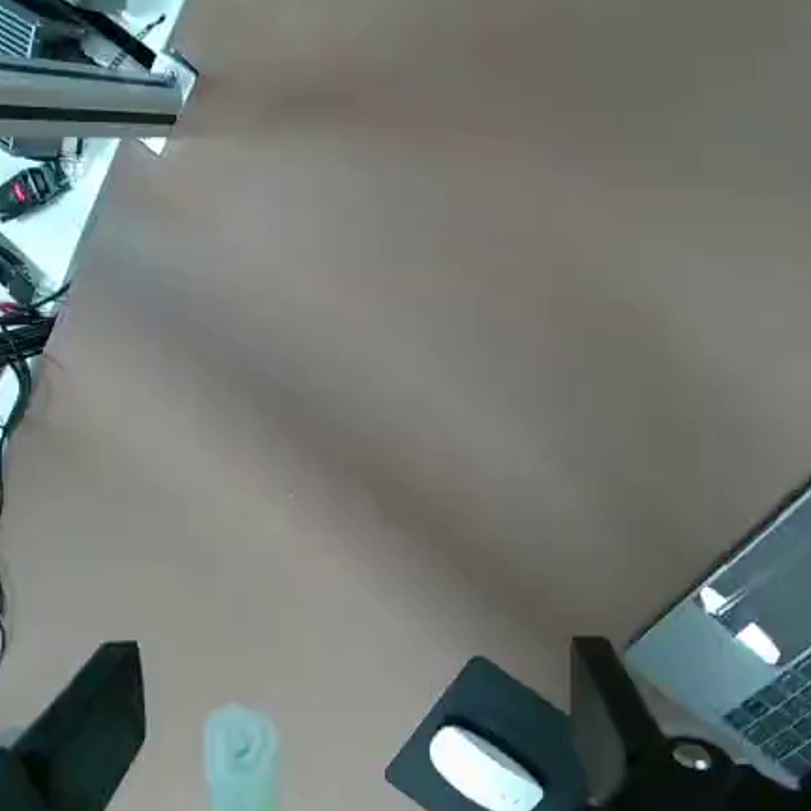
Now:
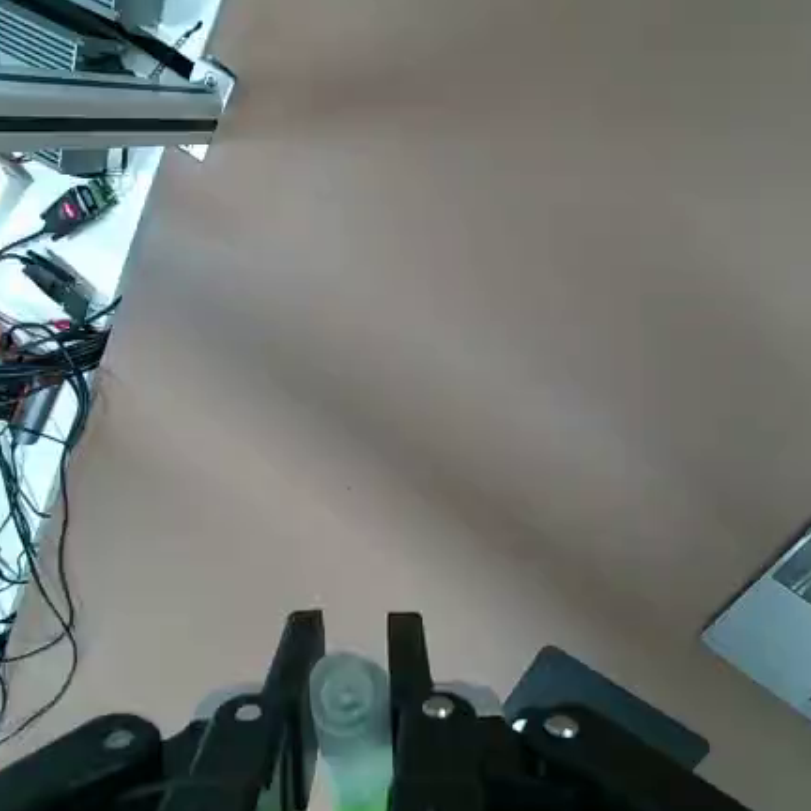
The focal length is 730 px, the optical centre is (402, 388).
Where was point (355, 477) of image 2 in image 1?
[297, 480]
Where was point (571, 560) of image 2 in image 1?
[504, 574]
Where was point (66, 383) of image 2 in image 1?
[8, 368]
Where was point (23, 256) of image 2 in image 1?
out of view
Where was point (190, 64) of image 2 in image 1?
[152, 56]
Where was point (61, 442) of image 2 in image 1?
out of view
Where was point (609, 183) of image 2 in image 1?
[560, 209]
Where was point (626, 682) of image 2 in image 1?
[550, 694]
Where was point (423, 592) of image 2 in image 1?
[358, 597]
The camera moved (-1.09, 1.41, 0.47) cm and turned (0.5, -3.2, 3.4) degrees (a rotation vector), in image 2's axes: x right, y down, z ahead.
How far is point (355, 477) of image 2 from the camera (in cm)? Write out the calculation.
Same point in image 1: (297, 480)
Lens distortion: small
Corrected for the turn = (297, 480) rotated by (-0.5, 3.2, -3.4) degrees = (344, 491)
Disparity in y = 491 − 477 = 14 px
Pixels from centre = 491 − 388 = 103 px
Depth = (focal length × move down − pixels from centre × move ahead) / disparity = (730 × 1.41 − 103 × 0.47) / 14 = (1029.3 − 48.41) / 14 = 980.89 / 14 = 70.1 cm
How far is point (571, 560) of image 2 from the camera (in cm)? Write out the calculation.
Same point in image 1: (504, 574)
Lens distortion: small
Corrected for the turn = (504, 574) rotated by (-0.5, 3.2, -3.4) degrees = (557, 575)
Disparity in y = 575 − 560 = 15 px
Pixels from centre = 575 − 388 = 187 px
Depth = (focal length × move down − pixels from centre × move ahead) / disparity = (730 × 1.41 − 187 × 0.47) / 15 = (1029.3 − 87.89) / 15 = 941.41 / 15 = 62.8 cm
